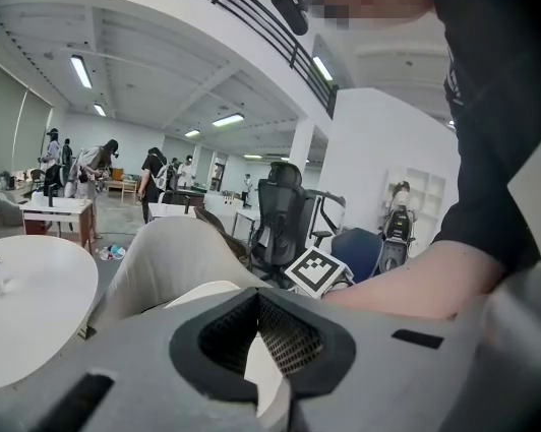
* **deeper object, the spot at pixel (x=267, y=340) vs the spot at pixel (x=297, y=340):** The spot at pixel (x=267, y=340)
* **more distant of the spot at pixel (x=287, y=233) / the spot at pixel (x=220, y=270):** The spot at pixel (x=287, y=233)
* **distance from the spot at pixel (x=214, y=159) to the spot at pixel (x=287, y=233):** 181.7 inches
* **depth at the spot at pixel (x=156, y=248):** 14.0 inches
